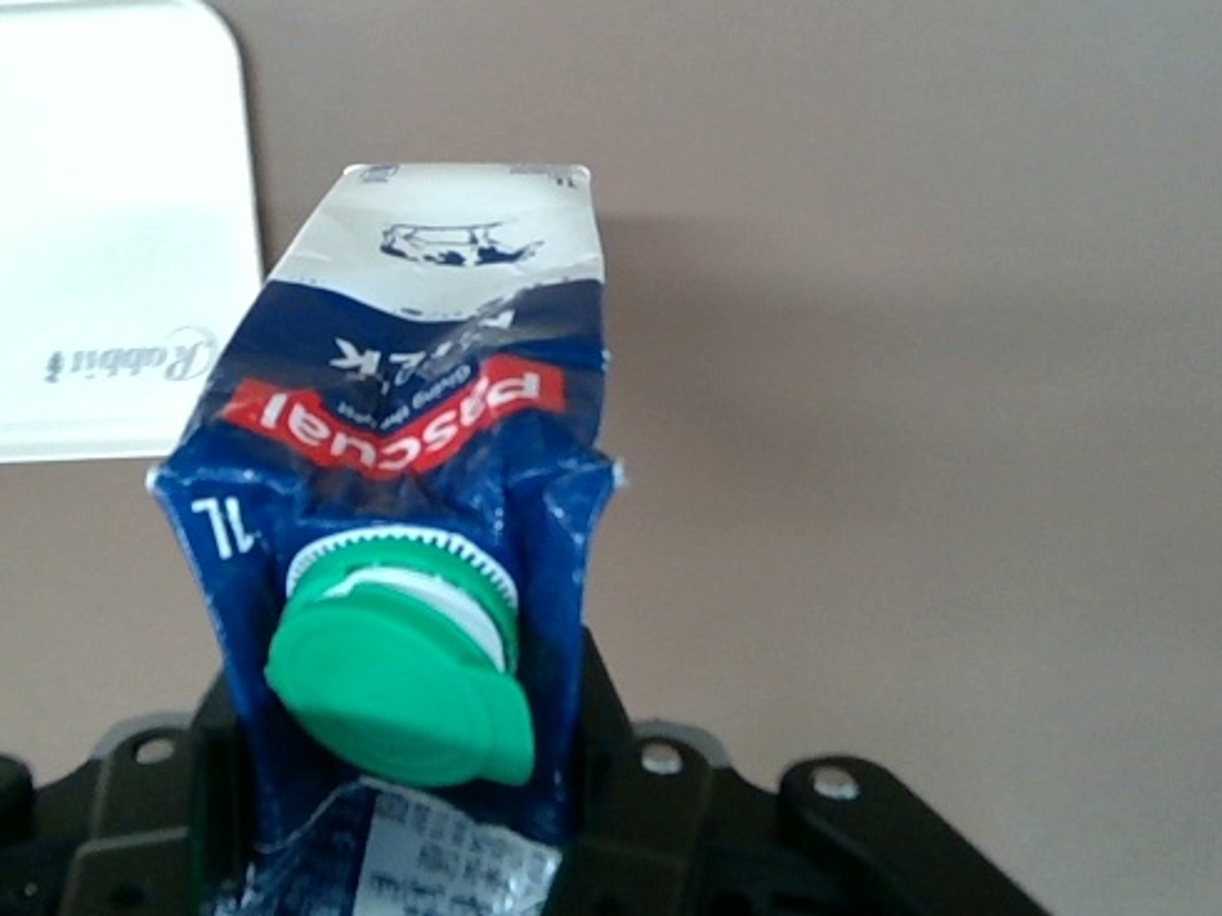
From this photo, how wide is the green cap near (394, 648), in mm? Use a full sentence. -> The width across the green cap near (394, 648) works out to 30mm.
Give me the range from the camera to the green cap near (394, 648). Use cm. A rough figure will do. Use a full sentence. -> From the viewpoint of this photo, the green cap near (394, 648) is 11cm away.
